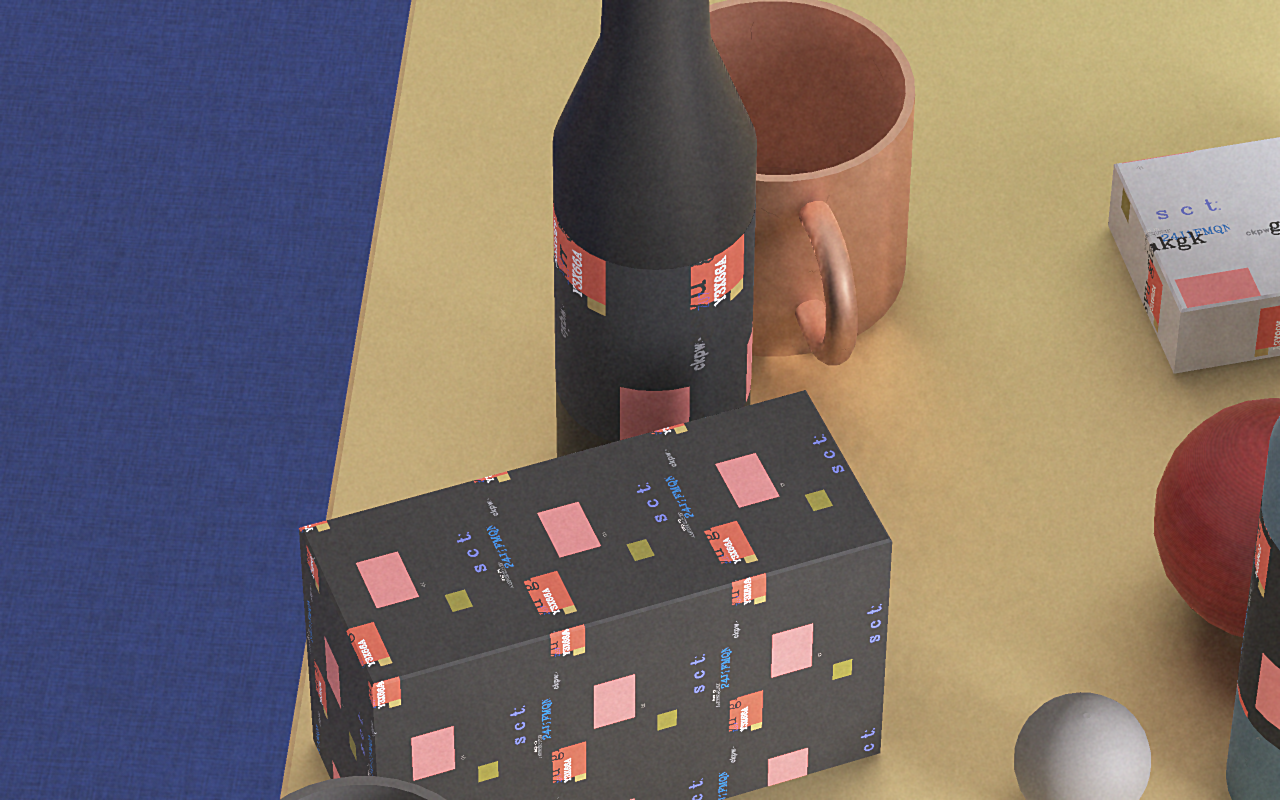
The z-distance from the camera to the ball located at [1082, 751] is 5 feet.
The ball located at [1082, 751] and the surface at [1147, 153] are 1 foot apart.
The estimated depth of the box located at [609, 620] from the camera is 5 feet.
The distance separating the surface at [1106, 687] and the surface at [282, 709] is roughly 3 feet.
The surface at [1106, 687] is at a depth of 5 feet.
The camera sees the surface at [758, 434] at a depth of 5 feet.
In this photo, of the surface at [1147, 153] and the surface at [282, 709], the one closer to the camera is the surface at [1147, 153].
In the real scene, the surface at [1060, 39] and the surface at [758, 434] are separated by 1 foot, point to point.
